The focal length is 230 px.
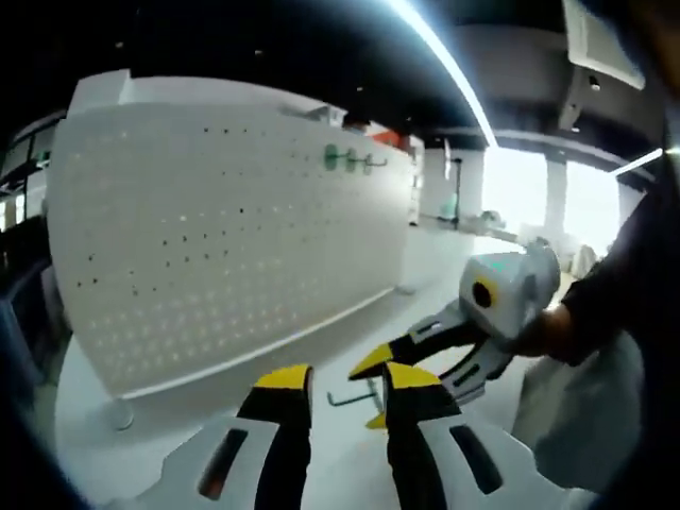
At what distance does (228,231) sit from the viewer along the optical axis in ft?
0.838

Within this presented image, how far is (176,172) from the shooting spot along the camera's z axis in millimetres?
187

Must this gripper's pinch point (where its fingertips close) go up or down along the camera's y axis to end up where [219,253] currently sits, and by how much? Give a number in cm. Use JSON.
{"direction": "up", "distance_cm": 5.9}

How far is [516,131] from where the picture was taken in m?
3.013

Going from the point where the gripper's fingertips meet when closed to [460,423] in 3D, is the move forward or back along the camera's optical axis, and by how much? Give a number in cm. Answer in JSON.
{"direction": "back", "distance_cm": 7.9}

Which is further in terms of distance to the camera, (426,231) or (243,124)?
(426,231)

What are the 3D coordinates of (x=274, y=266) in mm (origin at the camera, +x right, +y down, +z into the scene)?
(-100, 9, 320)

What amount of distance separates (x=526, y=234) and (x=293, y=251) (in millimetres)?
5222

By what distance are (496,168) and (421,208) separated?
81.89 inches

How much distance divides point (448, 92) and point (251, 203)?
13.238ft

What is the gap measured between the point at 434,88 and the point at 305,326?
3925mm

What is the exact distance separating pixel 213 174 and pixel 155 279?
141mm

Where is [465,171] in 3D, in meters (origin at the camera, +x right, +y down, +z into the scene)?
(2.792, -2.013, 4.329)

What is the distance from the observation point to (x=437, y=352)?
19.3 cm

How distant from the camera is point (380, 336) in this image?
403 millimetres

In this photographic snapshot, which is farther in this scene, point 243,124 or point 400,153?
point 400,153

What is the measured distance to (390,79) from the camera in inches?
98.14

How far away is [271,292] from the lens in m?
0.326

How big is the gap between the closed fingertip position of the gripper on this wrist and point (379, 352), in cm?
8.5

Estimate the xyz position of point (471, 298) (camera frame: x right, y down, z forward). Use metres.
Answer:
(0.104, 0.031, 0.162)

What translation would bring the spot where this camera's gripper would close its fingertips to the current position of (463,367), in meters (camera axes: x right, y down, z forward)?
(0.099, 0.035, 0.023)

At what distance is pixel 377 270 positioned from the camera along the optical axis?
20.94 inches

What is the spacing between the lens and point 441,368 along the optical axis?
0.310 m

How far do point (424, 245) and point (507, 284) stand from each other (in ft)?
3.678

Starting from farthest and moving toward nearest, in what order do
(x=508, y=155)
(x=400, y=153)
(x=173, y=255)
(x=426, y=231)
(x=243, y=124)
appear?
(x=508, y=155)
(x=426, y=231)
(x=400, y=153)
(x=243, y=124)
(x=173, y=255)

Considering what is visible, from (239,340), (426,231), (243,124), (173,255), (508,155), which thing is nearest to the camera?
(173,255)

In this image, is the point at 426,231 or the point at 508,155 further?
the point at 508,155
